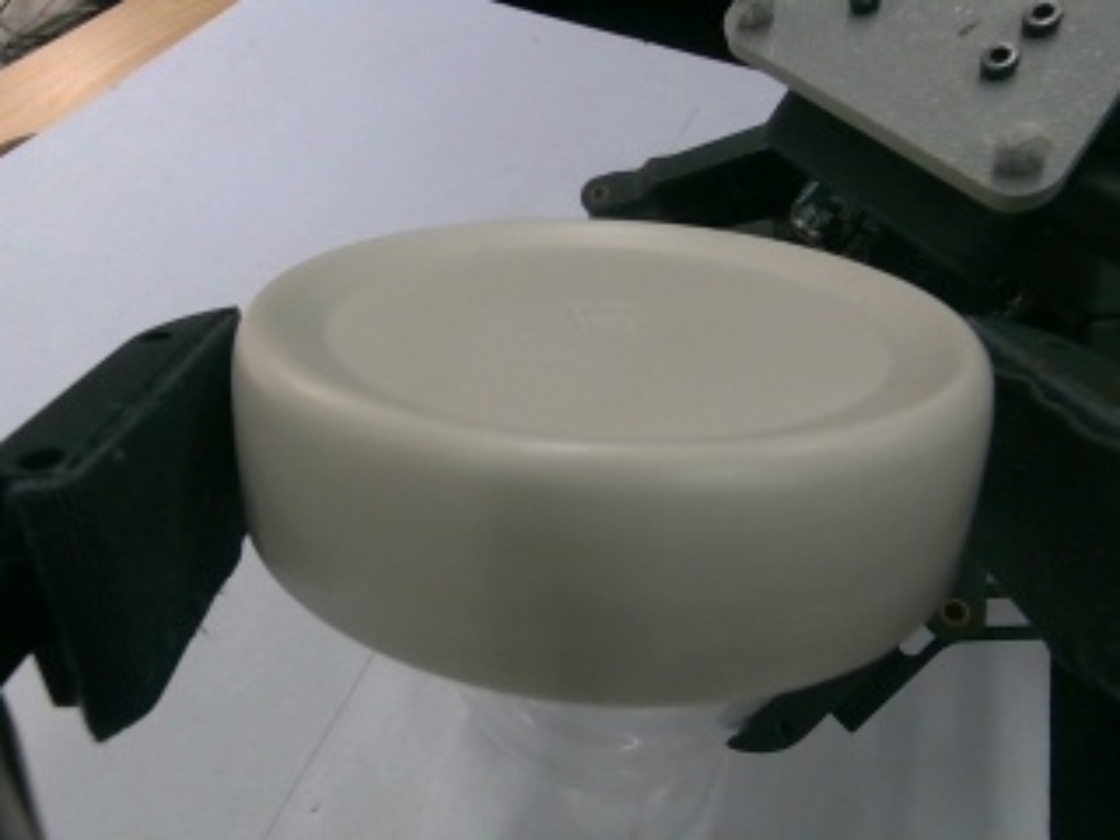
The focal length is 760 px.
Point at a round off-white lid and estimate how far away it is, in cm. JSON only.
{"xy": [631, 544], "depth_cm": 6.0}
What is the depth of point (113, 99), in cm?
41.5
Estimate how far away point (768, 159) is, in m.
0.171
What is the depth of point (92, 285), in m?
0.330
